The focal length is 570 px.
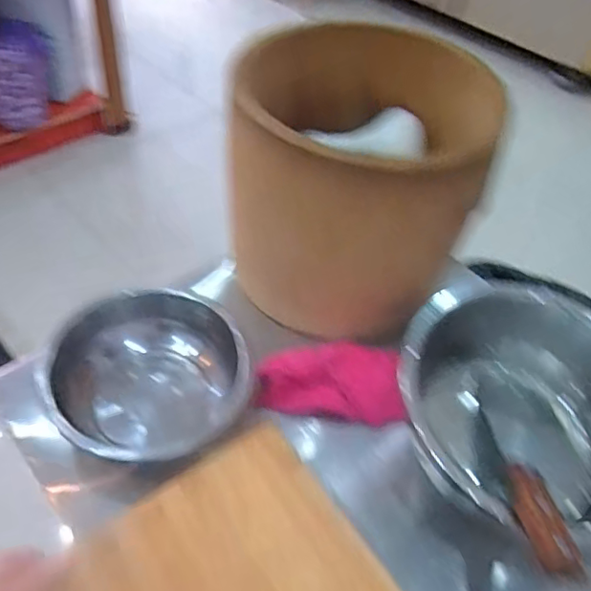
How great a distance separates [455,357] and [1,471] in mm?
1839

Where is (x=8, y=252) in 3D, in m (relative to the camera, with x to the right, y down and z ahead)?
(-1.101, -0.163, 2.200)

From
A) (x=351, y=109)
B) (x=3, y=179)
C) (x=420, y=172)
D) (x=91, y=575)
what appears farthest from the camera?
(x=3, y=179)

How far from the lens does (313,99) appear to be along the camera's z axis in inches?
28.15

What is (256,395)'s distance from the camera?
65.1 cm

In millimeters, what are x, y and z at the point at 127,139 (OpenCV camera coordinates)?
(-691, -644, 2364)

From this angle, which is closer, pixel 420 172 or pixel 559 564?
pixel 559 564

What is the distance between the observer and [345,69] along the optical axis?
0.68 metres

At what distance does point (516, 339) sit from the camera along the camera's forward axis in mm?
651

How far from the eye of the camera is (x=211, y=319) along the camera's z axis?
66.5 cm

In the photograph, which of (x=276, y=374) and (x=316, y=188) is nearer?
(x=316, y=188)

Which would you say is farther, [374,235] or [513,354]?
[513,354]

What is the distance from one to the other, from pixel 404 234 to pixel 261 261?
164mm

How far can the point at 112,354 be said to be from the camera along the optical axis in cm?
63.4

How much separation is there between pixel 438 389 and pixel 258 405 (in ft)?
0.67

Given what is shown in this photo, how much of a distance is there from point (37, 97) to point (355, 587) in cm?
209.6

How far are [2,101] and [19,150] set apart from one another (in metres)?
0.17

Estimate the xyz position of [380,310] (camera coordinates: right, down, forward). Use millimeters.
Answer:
(98, 17, 664)

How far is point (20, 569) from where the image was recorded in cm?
41.3

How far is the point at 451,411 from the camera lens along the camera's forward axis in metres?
0.65

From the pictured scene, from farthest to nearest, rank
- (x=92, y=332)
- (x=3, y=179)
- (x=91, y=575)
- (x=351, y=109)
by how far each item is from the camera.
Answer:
(x=3, y=179)
(x=351, y=109)
(x=92, y=332)
(x=91, y=575)

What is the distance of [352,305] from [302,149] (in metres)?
0.20

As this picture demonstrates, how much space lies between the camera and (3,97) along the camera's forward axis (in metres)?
2.03
